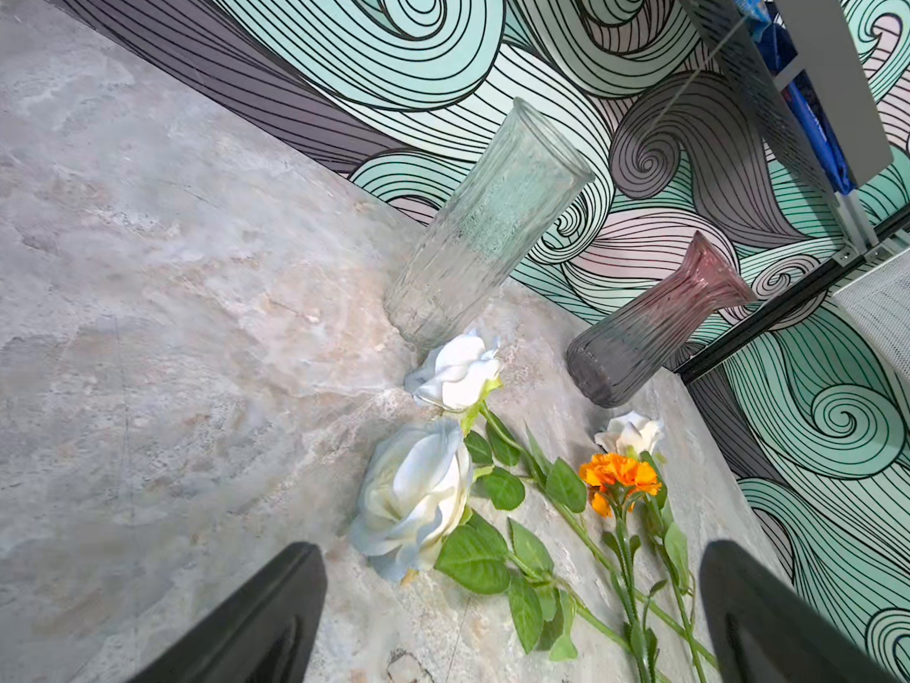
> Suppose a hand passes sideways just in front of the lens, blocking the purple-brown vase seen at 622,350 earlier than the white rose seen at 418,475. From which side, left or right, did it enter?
Right
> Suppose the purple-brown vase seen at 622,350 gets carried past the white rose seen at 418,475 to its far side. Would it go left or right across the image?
Left
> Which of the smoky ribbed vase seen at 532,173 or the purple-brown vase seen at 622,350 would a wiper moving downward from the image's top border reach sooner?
The smoky ribbed vase
